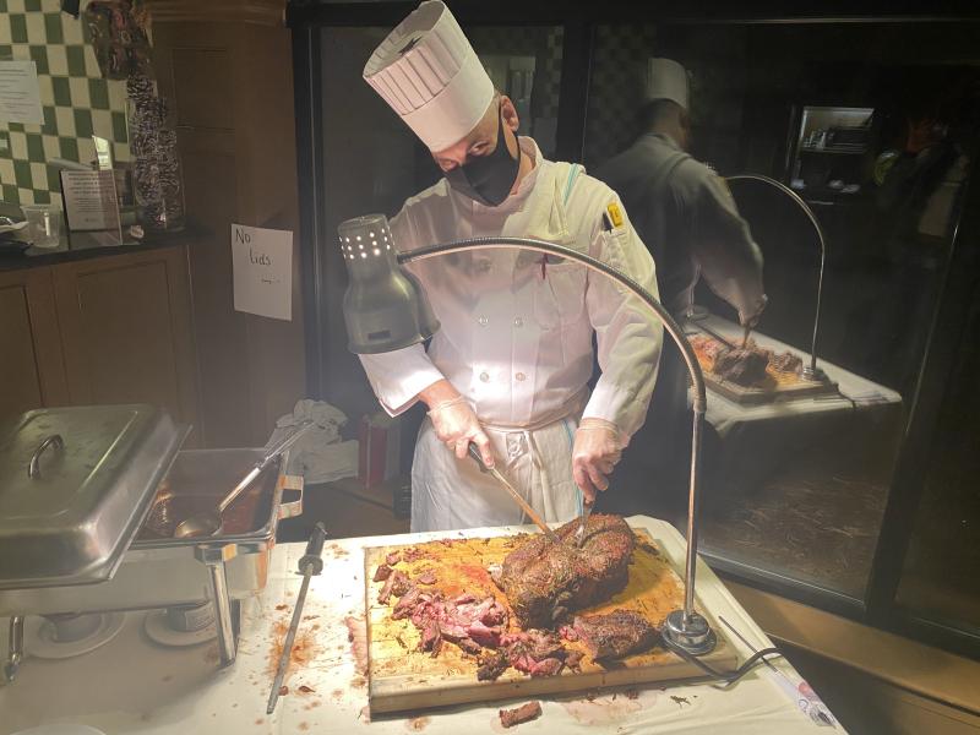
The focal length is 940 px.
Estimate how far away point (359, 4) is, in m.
2.040
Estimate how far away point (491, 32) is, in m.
1.917
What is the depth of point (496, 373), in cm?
188.6
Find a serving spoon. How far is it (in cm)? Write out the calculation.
Pixel: (216, 513)
Edges: (175, 538), (311, 422)
Size in the image = √((311 - 175)² + (538 - 422)²) = 179 px
Real size ≈ 30.0 cm
Distance = focal length · real size / size in the image = 940 · 30.0 / 179 = 157.5 cm
